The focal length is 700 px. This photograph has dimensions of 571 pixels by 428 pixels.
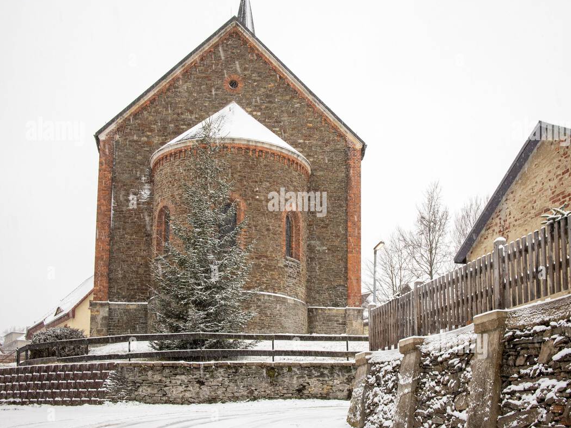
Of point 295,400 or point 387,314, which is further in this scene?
point 295,400

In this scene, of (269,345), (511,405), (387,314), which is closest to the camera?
(511,405)

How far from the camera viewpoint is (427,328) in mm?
11108

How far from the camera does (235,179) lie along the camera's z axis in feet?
84.4

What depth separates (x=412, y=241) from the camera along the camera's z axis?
41945 millimetres

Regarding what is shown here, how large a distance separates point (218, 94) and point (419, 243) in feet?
55.2

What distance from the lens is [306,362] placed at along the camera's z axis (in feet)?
63.8

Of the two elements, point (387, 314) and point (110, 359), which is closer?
point (387, 314)

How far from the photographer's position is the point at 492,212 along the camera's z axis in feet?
54.6

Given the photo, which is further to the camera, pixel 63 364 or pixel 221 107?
pixel 221 107

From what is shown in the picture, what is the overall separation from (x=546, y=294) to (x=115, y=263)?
2251 cm

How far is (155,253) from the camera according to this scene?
27.0m

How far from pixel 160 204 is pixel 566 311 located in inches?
839

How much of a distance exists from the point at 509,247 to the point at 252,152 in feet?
59.0

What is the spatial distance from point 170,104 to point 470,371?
23.1 meters

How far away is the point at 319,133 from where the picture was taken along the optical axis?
3012cm

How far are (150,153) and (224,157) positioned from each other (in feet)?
15.9

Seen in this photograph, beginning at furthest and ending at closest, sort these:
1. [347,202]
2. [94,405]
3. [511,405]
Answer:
[347,202]
[94,405]
[511,405]

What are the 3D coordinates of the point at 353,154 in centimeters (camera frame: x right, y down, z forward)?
(294, -256, 2998)

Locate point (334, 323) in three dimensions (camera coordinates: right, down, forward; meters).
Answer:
(2.01, 4.47, 28.42)

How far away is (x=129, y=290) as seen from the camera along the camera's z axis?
28.0 meters

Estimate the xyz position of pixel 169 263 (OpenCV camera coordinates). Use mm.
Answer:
(-4156, 1766, 25043)

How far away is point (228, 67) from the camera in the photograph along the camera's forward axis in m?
30.5
